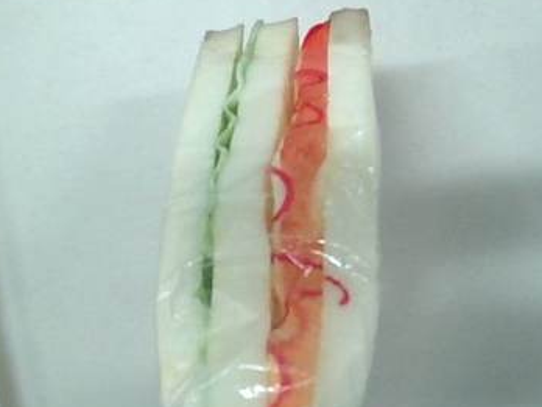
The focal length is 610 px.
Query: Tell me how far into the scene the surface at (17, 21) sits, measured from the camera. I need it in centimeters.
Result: 26.2 cm
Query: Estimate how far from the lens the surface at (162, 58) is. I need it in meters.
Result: 0.255 m
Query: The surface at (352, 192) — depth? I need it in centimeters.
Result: 13.4 cm
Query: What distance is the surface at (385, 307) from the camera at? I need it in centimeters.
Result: 25.8 cm
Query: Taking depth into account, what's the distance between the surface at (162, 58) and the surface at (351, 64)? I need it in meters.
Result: 0.124 m
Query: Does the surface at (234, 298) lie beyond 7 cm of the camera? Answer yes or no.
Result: yes
